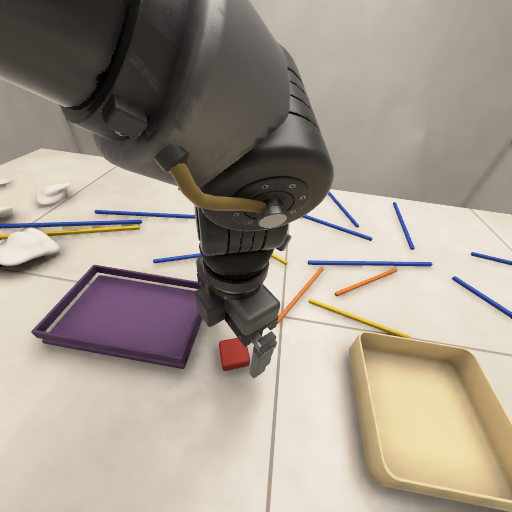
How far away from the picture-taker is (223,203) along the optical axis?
0.103 m

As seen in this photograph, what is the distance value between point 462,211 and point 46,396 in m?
1.108

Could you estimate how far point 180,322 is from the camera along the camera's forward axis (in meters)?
0.399

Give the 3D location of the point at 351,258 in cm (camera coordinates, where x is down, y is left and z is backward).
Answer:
(0.6, -22.4, -56.7)

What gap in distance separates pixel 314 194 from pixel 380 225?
0.640 m

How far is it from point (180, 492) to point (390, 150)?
2168mm

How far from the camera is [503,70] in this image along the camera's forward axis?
1.442 m

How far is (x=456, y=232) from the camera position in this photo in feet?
2.263

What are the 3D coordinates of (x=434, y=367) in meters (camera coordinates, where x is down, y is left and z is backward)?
(0.177, -0.283, -0.382)

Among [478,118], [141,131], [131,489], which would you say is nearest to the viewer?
[141,131]

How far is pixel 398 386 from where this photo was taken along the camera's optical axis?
0.356 meters

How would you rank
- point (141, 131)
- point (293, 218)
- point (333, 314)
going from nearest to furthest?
1. point (141, 131)
2. point (293, 218)
3. point (333, 314)

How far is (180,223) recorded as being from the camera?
24.16 inches

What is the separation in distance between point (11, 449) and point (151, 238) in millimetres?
389

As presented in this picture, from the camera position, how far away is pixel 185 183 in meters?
0.084

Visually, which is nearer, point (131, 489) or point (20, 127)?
point (131, 489)

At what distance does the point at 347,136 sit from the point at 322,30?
643 mm

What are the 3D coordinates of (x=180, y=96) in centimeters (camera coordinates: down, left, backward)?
(-4.6, 2.2, -6.9)

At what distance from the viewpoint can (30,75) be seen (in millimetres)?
62

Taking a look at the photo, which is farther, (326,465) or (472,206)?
(472,206)

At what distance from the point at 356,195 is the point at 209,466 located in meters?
0.797

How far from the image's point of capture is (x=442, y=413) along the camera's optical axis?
1.096ft

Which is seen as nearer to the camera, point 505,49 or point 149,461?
point 149,461
